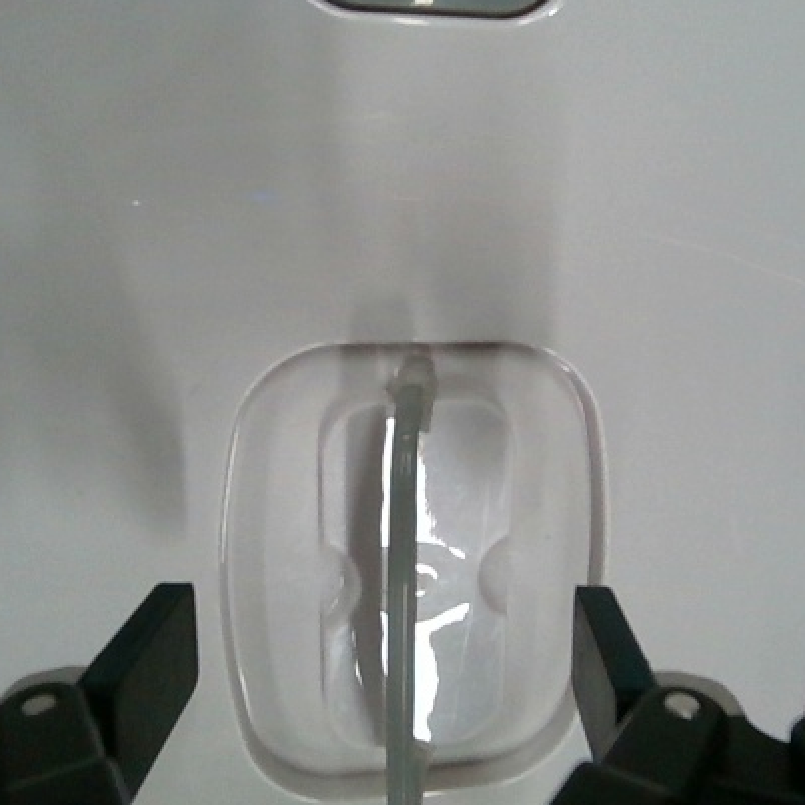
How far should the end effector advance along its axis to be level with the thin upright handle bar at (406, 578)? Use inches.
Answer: 1.4
